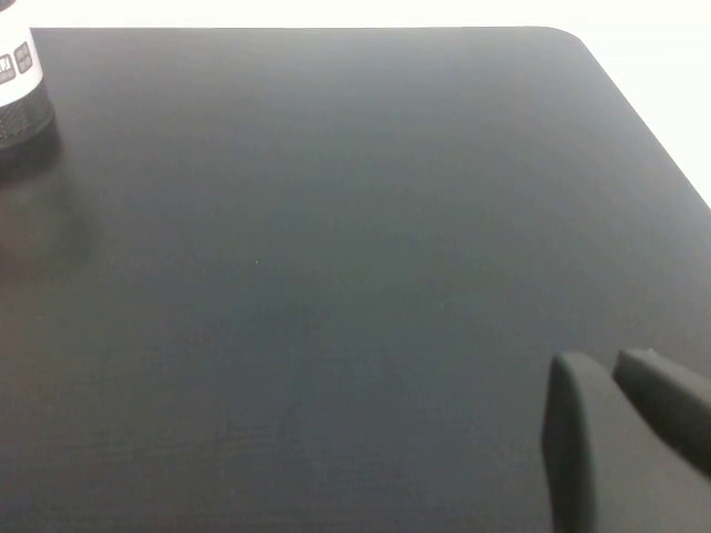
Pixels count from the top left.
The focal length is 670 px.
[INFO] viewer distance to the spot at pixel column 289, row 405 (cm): 27.5
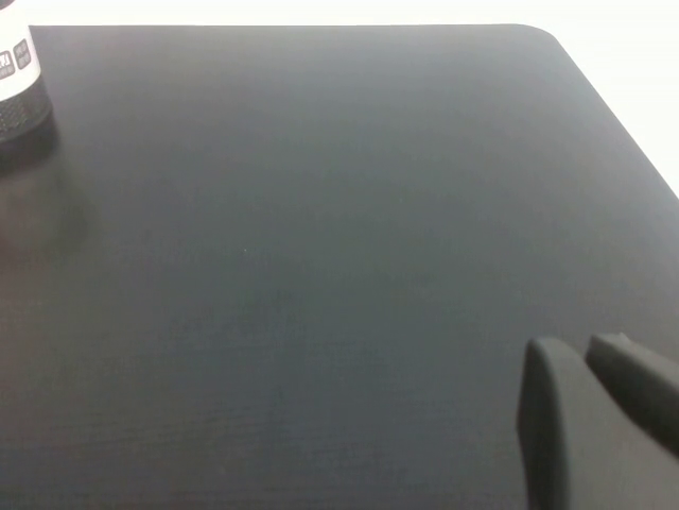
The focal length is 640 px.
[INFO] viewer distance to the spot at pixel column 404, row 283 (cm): 33.6
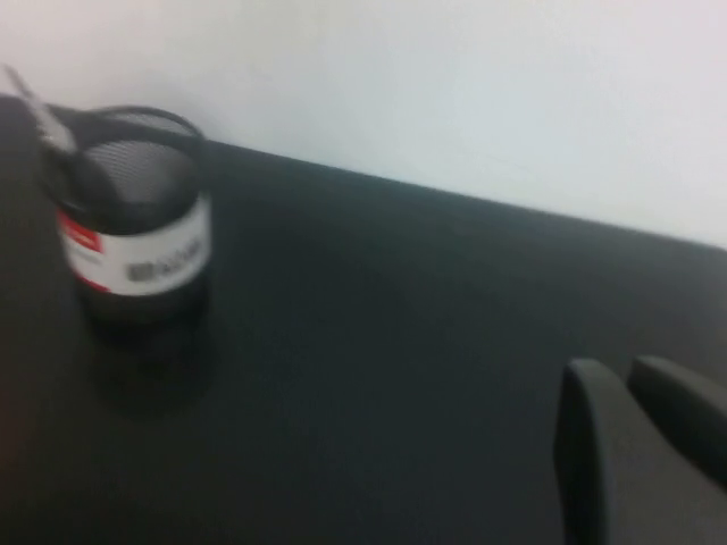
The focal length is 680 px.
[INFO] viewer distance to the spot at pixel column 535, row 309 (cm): 56.3
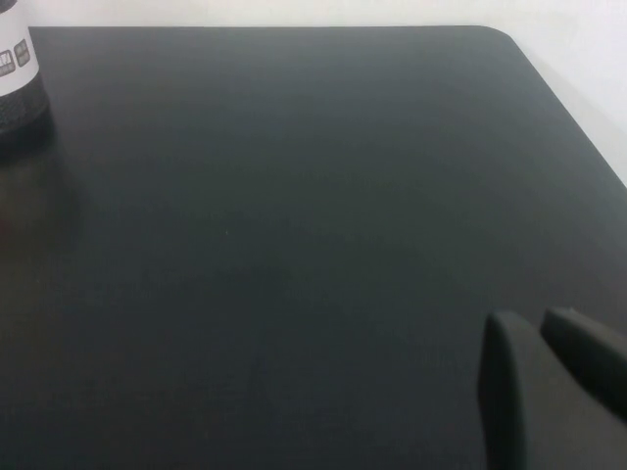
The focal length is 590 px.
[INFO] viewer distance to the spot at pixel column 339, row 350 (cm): 28.5
